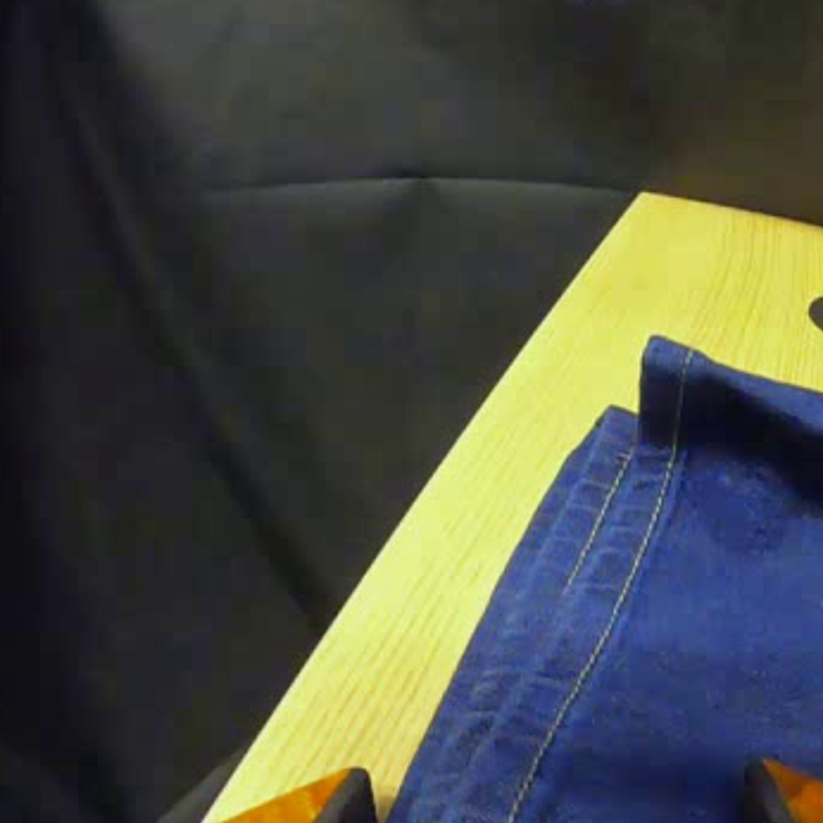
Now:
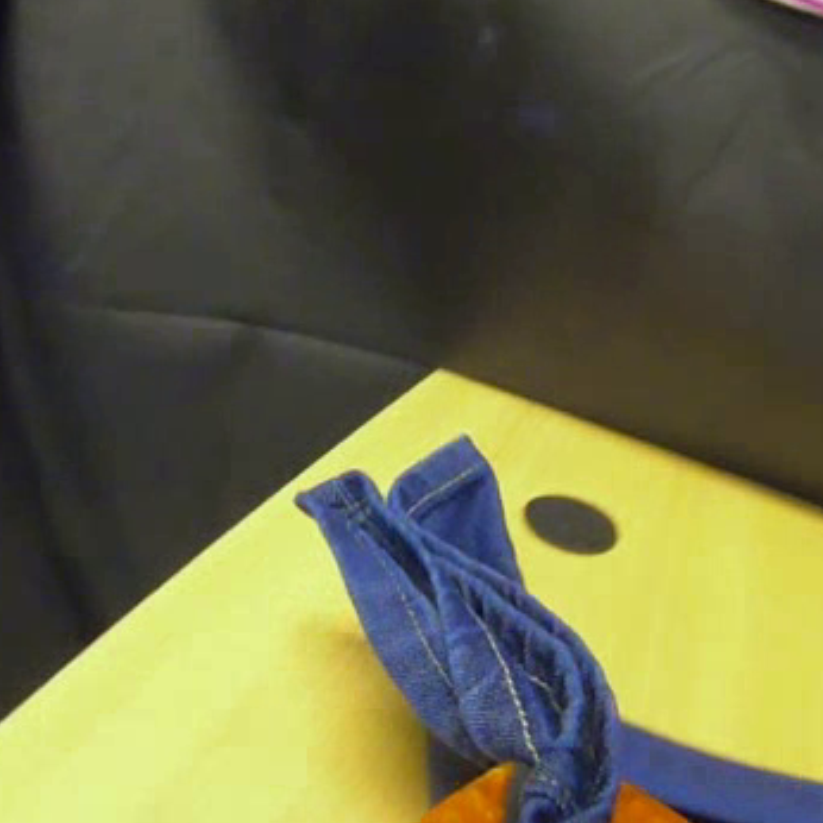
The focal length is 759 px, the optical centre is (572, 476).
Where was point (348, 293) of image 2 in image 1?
[529, 127]
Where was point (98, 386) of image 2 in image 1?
[257, 278]
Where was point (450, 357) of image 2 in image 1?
[656, 179]
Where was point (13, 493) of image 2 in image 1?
[178, 416]
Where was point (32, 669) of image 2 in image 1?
[230, 604]
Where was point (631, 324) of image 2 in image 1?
out of view
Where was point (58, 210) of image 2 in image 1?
[169, 97]
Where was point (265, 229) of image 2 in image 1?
[423, 71]
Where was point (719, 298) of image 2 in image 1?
out of view
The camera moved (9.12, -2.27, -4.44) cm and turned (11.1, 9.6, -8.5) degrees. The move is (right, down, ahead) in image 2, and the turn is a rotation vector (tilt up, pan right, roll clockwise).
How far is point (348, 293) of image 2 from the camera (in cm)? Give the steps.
In image 1: (529, 127)
Lens distortion: too large to triangulate
Depth by eye ≈ 50.8 cm
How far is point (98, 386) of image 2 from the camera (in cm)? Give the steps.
In image 1: (257, 278)
Lens distortion: too large to triangulate
Depth by eye ≈ 51.5 cm
